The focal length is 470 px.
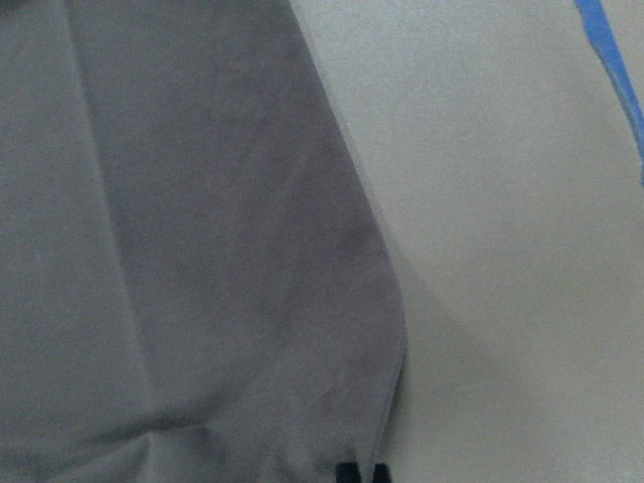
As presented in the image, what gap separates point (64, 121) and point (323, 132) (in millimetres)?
134

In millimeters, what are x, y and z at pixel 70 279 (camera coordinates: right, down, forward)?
(-126, 20, 233)

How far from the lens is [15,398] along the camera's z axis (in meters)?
0.234

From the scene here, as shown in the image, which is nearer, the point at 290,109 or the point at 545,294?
the point at 545,294

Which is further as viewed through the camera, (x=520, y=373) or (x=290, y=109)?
(x=290, y=109)

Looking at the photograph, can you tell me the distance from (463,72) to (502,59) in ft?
0.057

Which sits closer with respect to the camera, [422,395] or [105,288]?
[422,395]

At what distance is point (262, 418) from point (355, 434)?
0.145ft

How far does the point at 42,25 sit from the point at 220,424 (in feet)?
0.732

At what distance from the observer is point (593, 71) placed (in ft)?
0.647

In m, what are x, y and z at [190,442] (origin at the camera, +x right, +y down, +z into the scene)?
(-0.062, 0.095, 0.218)

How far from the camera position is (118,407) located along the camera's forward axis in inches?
8.82

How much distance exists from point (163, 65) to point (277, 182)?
0.083 m

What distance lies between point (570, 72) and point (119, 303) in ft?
0.761

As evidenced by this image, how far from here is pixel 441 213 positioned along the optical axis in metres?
0.206

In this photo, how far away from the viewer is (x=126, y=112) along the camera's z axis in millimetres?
232

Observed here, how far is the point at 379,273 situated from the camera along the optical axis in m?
0.209

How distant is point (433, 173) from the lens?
0.680ft

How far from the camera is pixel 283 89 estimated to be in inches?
8.68

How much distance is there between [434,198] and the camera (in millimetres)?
207

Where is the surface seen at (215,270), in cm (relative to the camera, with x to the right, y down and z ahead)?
(-5.1, 1.4, 22.2)
